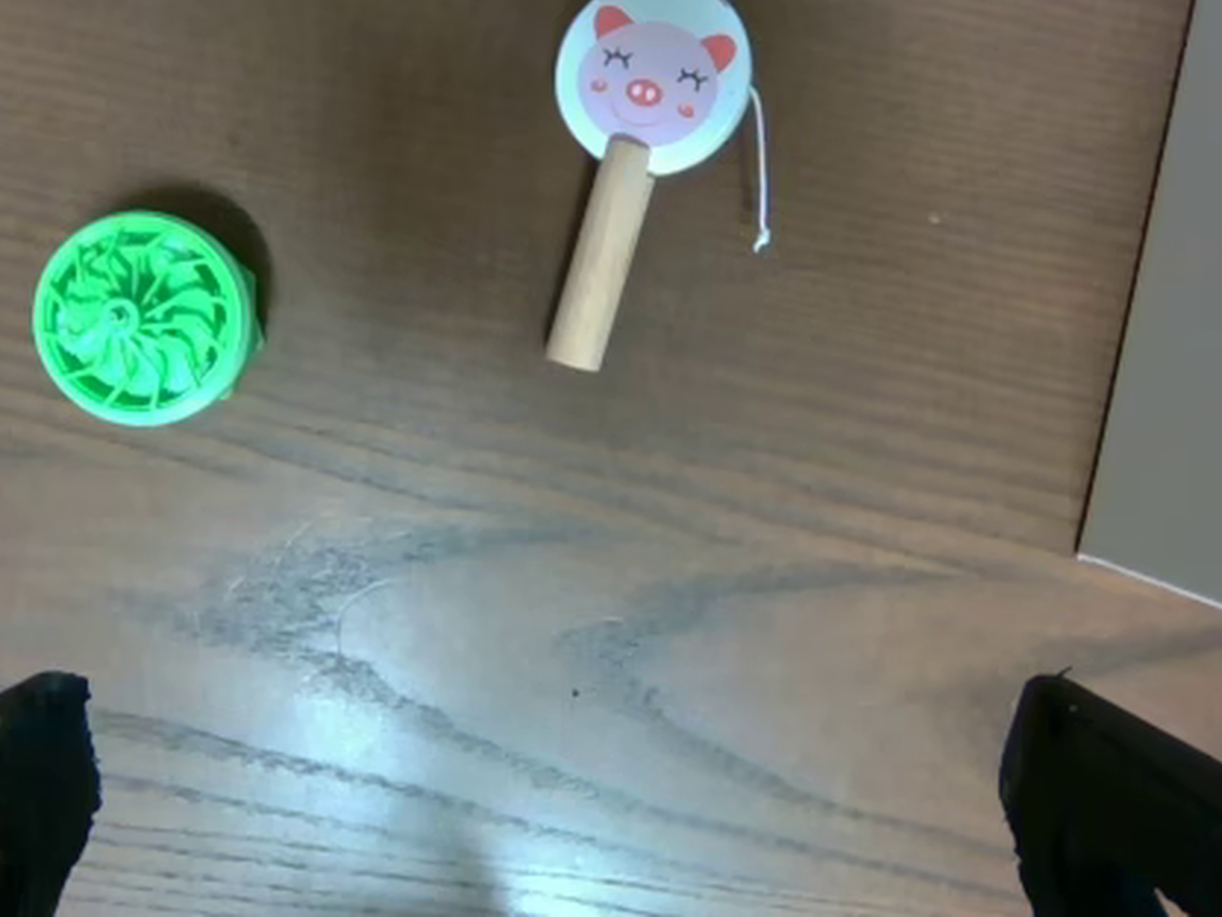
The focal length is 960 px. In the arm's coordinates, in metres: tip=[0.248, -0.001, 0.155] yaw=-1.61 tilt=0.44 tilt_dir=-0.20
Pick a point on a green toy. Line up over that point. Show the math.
Green toy: at (148, 330)
Spot straight below the gripper: (485, 498)
Offset right in the image ≈ -0.082 m
Offset up in the image ≈ 0.043 m
Image right, in the arm's axes = (cos(yaw), sin(yaw)) = (cos(-1.61), sin(-1.61)) = (-0.039, -0.999)
Image up, in the arm's axes = (-sin(yaw), cos(yaw)) = (0.999, -0.039)
Move = offset right * image right + offset up * image up = -0.082 * (-0.039, -0.999) + 0.043 * (0.999, -0.039) = (0.046, 0.080) m
New position = tip + move = (0.248, -0.001) + (0.046, 0.080) = (0.294, 0.079) m
Length of the move = sqrt(0.046^2 + 0.080^2) = 0.092 m
Already lined up (within 0.02 m)? 0.092 >= 0.02, so no
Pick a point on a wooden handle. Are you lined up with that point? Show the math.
Wooden handle: at (624, 183)
Spot straight below the gripper: (485, 498)
Offset right in the image ≈ 0.034 m
Offset up in the image ≈ 0.082 m
Image right, in the arm's axes = (cos(yaw), sin(yaw)) = (cos(-1.61), sin(-1.61)) = (-0.039, -0.999)
Image up, in the arm's axes = (-sin(yaw), cos(yaw)) = (0.999, -0.039)
Move = offset right * image right + offset up * image up = 0.034 * (-0.039, -0.999) + 0.082 * (0.999, -0.039) = (0.081, -0.037) m
New position = tip + move = (0.248, -0.001) + (0.081, -0.037) = (0.329, -0.038) m
Length of the move = sqrt(0.081^2 + (-0.037)^2) = 0.089 m
Lined up (within 0.02 m)? 0.089 >= 0.02, so no
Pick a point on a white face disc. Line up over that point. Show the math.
White face disc: at (656, 45)
Spot straight below the gripper: (485, 498)
Offset right in the image ≈ 0.041 m
Offset up in the image ≈ 0.117 m
Image right, in the arm's axes = (cos(yaw), sin(yaw)) = (cos(-1.61), sin(-1.61)) = (-0.039, -0.999)
Image up, in the arm's axes = (-sin(yaw), cos(yaw)) = (0.999, -0.039)
Move = offset right * image right + offset up * image up = 0.041 * (-0.039, -0.999) + 0.117 * (0.999, -0.039) = (0.115, -0.046) m
New position = tip + move = (0.248, -0.001) + (0.115, -0.046) = (0.363, -0.047) m
Length of the move = sqrt(0.115^2 + (-0.046)^2) = 0.124 m
Already lined up (within 0.02 m)? 0.124 >= 0.02, so no
